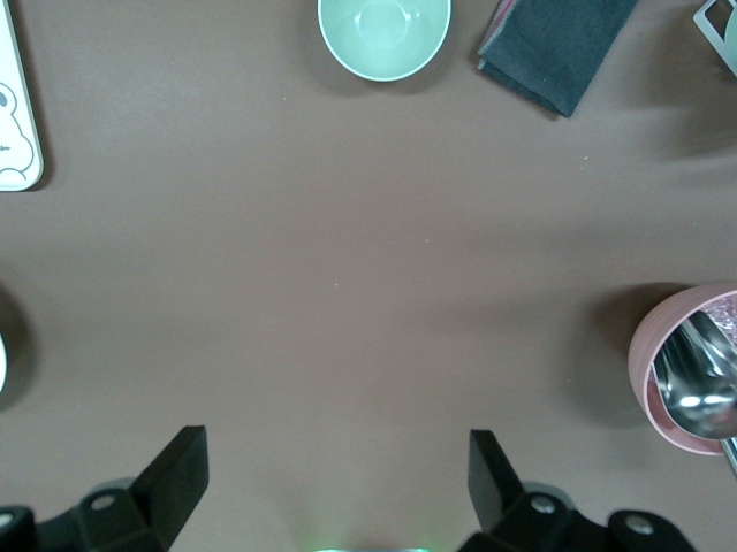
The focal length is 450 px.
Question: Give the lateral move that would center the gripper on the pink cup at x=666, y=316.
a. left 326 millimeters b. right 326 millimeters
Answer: b. right 326 millimeters

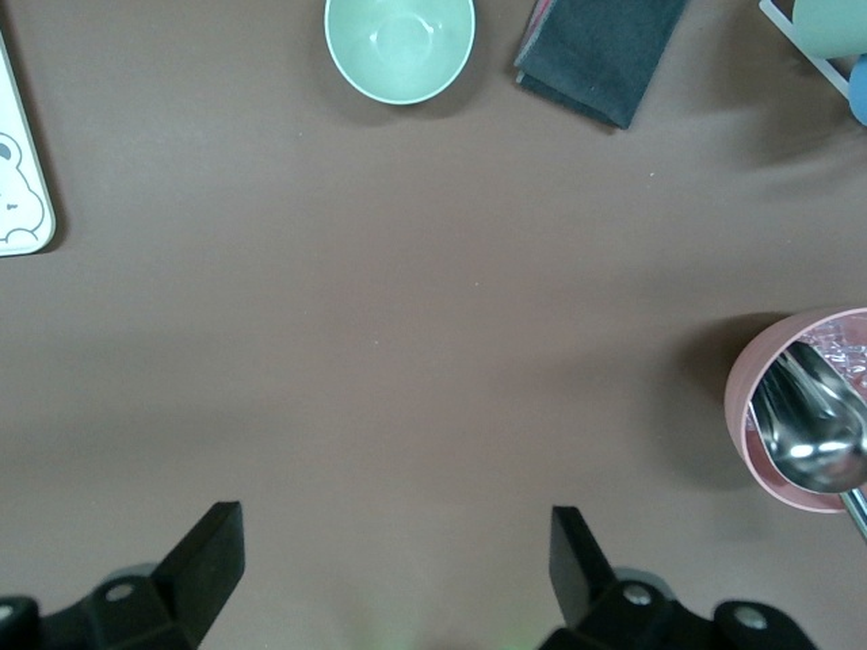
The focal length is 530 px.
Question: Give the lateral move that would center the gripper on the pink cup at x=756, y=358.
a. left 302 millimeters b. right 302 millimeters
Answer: b. right 302 millimeters

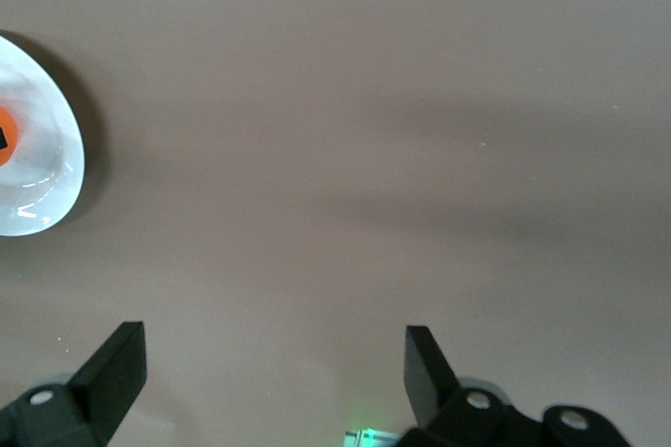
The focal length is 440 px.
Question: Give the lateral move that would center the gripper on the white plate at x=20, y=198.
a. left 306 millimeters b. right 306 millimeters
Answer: a. left 306 millimeters

